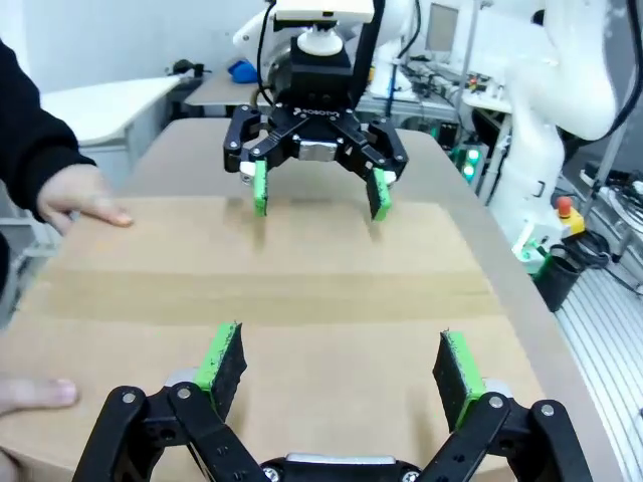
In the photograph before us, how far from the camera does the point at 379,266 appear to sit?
0.259m

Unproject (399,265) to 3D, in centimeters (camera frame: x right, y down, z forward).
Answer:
(5.6, 1.4, 26.1)

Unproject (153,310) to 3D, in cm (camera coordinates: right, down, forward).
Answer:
(-10.5, 4.0, 20.9)

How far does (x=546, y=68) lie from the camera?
0.495 meters

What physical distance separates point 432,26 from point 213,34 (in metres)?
1.768

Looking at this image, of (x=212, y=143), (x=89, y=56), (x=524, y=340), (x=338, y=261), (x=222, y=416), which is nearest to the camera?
(x=222, y=416)

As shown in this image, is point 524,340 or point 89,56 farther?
point 89,56

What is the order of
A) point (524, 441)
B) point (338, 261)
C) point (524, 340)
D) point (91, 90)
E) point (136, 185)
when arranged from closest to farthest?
point (524, 441)
point (338, 261)
point (524, 340)
point (136, 185)
point (91, 90)

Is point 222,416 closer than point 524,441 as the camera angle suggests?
No

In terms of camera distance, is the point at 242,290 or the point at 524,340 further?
the point at 524,340

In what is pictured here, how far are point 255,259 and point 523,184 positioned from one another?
555mm

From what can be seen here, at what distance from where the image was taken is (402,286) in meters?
0.244

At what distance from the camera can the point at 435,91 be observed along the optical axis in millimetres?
1714

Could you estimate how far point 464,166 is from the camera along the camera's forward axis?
2028mm

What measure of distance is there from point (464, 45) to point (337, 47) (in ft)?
5.128

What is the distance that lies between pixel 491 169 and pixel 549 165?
1322 millimetres

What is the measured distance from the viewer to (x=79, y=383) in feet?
0.524

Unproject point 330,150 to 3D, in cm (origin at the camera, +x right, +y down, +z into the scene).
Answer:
(0.7, -7.9, 29.0)

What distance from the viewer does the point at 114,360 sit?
0.176m

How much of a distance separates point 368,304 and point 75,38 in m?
2.230

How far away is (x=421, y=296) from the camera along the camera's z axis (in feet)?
0.780

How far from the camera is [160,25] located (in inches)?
96.59

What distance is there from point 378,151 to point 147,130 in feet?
7.862
